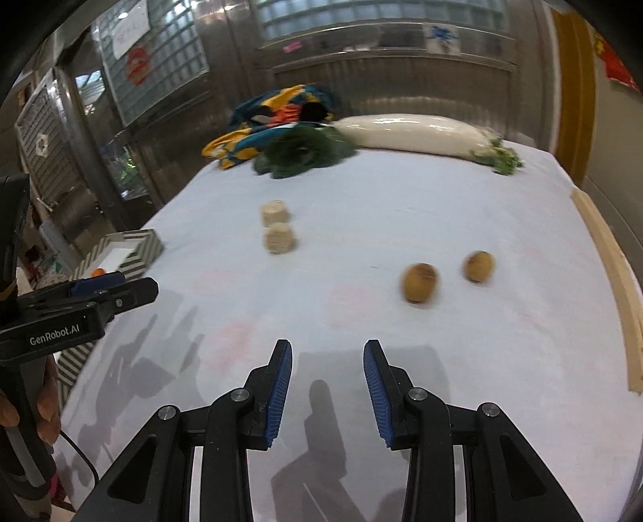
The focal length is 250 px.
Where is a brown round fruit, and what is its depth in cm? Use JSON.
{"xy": [418, 278], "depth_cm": 16.1}
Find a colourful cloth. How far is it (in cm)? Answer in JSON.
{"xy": [260, 120], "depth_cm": 53.7}
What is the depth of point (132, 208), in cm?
142.4
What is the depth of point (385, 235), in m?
0.23
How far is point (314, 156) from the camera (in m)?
0.38
